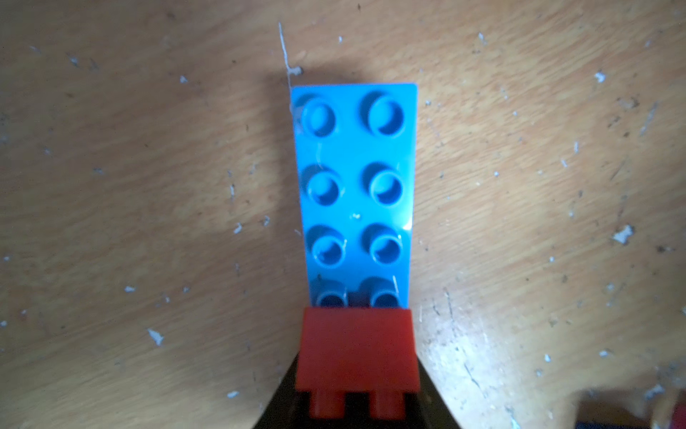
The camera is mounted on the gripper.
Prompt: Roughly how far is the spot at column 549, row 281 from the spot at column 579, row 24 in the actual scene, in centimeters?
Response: The straight-line distance between the spot at column 549, row 281 and the spot at column 579, row 24 is 9.1 cm.

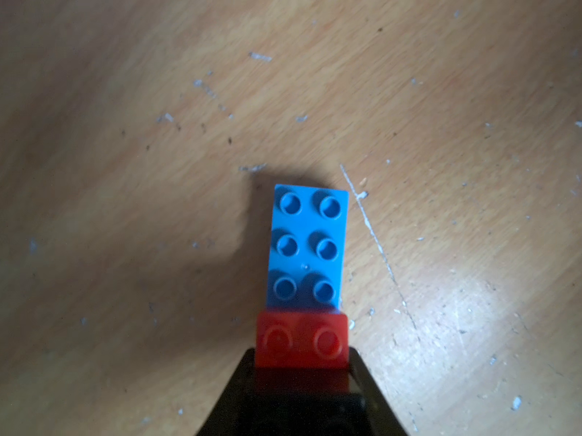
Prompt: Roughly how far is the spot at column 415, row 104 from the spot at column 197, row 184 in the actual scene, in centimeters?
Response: The straight-line distance between the spot at column 415, row 104 and the spot at column 197, row 184 is 11.4 cm.

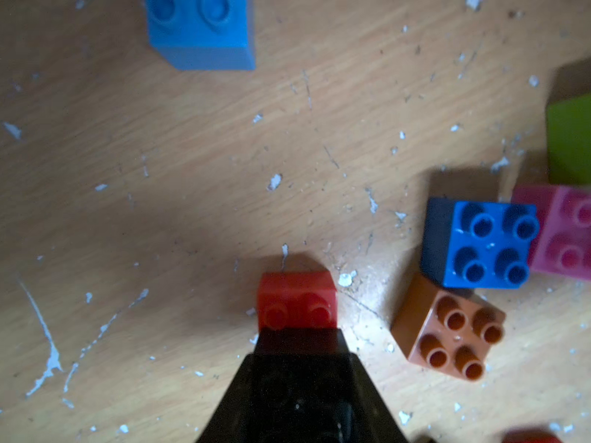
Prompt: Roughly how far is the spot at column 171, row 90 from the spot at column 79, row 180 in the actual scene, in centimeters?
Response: The straight-line distance between the spot at column 171, row 90 and the spot at column 79, row 180 is 5.1 cm.

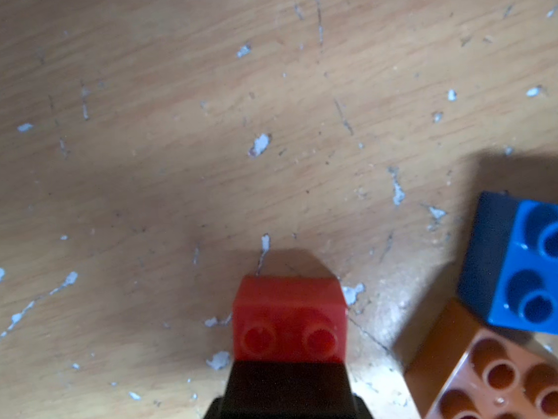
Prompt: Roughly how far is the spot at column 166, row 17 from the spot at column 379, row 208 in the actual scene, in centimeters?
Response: The straight-line distance between the spot at column 166, row 17 and the spot at column 379, row 208 is 7.9 cm.

